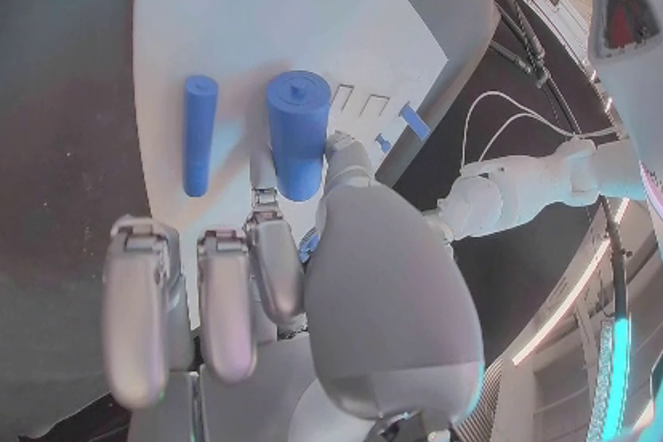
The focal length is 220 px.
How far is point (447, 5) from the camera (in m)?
0.172
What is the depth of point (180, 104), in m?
0.082
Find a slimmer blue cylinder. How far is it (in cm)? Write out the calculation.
Position in the image: (199, 132)
Opposite edges: (196, 196), (201, 76)
Size in the image = sqrt((201 - 196)**2 + (196 - 76)**2) = 120 px
True size ~ 4.9 cm
Distance = focal length * true size / size in the image = 220 * 4.9 / 120 = 9.0 cm
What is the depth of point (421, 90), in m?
0.279
